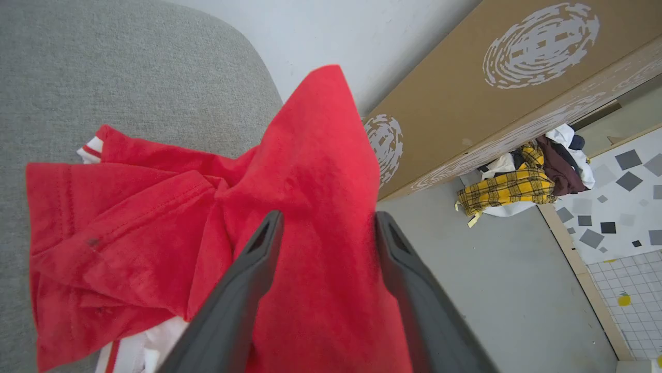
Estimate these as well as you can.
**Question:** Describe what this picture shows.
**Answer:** A gripper is at a piece of red fabric beside a grey upholstered surface, with a printed brown box and a pile of clothes on the floor in the background.

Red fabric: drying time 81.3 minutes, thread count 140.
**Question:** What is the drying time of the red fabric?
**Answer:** The drying time of the red fabric is 81.3 minutes.

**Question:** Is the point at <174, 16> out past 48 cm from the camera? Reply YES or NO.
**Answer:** NO

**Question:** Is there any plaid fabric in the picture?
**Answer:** Yes, there is.

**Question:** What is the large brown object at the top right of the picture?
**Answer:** It is a cardboard box with pale circular patterns printed on it.

